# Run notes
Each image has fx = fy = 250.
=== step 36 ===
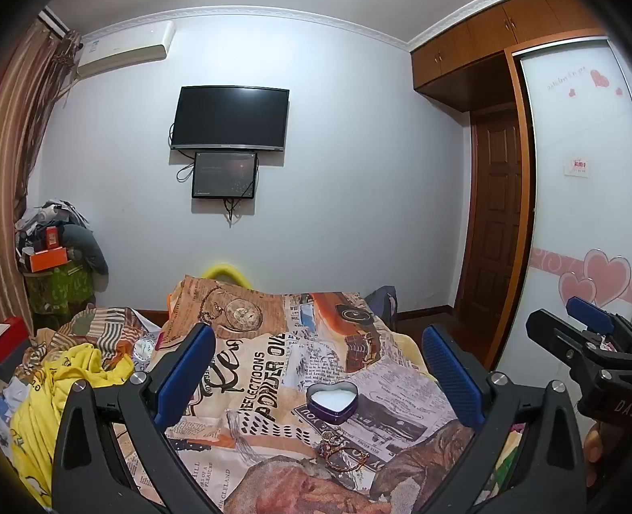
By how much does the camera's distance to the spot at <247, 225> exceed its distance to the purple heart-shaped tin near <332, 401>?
112.1 centimetres, approximately.

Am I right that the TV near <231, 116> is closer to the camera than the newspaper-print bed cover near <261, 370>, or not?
No

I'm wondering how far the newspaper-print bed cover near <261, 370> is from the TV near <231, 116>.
Roughly 142.7 centimetres in a straight line.

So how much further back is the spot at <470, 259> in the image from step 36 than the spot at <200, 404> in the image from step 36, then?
Approximately 160.1 centimetres.

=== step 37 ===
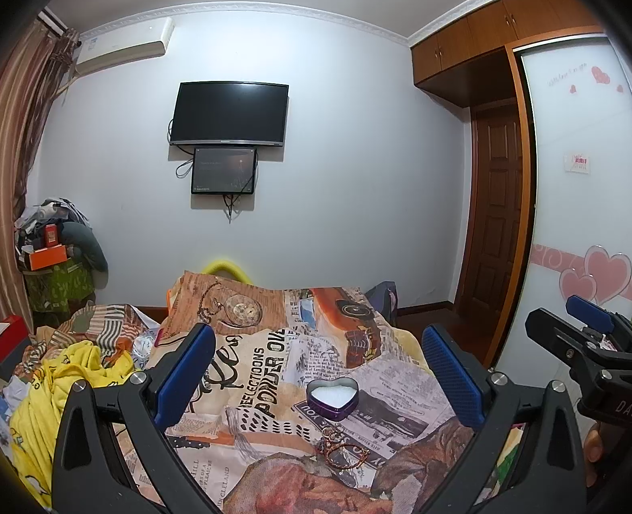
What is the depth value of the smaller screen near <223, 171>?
It's 134.5 centimetres away.

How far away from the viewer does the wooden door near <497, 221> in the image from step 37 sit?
Maybe 164.5 centimetres.

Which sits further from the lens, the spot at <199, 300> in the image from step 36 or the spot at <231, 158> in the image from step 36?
The spot at <231, 158> in the image from step 36 is deeper.

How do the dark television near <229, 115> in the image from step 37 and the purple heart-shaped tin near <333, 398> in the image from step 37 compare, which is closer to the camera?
Closer: the purple heart-shaped tin

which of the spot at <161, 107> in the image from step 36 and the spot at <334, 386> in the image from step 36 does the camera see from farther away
Looks like the spot at <161, 107> in the image from step 36.

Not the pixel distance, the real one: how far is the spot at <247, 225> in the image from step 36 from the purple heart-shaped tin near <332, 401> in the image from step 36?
approx 130.6 centimetres

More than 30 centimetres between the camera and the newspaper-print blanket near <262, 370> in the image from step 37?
Yes

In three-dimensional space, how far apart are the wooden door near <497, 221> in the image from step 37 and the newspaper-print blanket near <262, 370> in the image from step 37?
~206.9 centimetres

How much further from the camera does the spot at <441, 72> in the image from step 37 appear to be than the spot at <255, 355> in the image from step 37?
Something like 75.8 centimetres.

